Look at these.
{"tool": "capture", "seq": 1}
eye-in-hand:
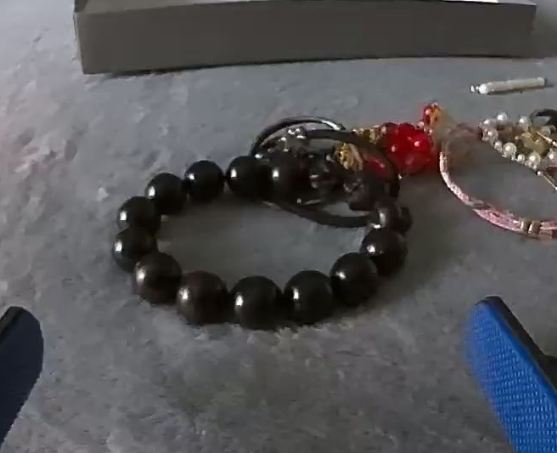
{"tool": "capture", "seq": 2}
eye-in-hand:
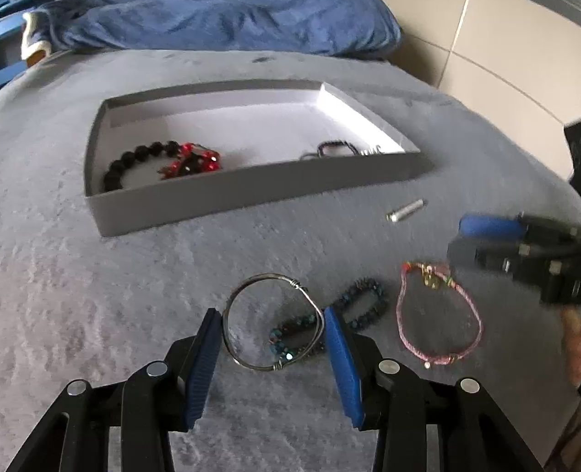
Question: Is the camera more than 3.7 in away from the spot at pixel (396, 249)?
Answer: yes

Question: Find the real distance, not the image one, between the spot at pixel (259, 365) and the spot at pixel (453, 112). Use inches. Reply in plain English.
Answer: The spot at pixel (259, 365) and the spot at pixel (453, 112) sit about 30.0 in from each other.

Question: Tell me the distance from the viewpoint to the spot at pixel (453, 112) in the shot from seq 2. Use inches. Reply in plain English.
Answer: The camera depth at the spot at pixel (453, 112) in the shot from seq 2 is 23.8 in.

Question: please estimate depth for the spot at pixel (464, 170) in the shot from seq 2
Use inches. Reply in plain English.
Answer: Measured from the camera, the spot at pixel (464, 170) in the shot from seq 2 is 13.5 in away.

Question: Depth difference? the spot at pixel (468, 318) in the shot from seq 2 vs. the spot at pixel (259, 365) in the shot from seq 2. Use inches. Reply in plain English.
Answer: The depth of the spot at pixel (468, 318) in the shot from seq 2 exceeds that of the spot at pixel (259, 365) in the shot from seq 2 by 1.5 in.

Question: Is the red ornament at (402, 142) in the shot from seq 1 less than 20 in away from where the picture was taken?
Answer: yes

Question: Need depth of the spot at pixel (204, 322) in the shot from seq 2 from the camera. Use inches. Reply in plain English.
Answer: The distance from the camera to the spot at pixel (204, 322) in the shot from seq 2 comes out to 4.0 in.

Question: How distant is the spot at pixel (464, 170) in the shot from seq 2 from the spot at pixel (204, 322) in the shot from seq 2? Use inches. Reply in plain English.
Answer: In the real scene, the spot at pixel (204, 322) in the shot from seq 2 and the spot at pixel (464, 170) in the shot from seq 2 are separated by 15.4 in, point to point.

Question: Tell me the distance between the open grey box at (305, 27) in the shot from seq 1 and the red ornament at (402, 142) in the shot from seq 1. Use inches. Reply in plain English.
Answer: As the crow flies, the open grey box at (305, 27) in the shot from seq 1 to the red ornament at (402, 142) in the shot from seq 1 is 4.4 in.

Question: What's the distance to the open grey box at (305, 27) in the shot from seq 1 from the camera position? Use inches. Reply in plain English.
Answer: In camera coordinates, the open grey box at (305, 27) in the shot from seq 1 has a depth of 10.7 in.

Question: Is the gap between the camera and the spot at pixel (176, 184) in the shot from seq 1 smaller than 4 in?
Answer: no

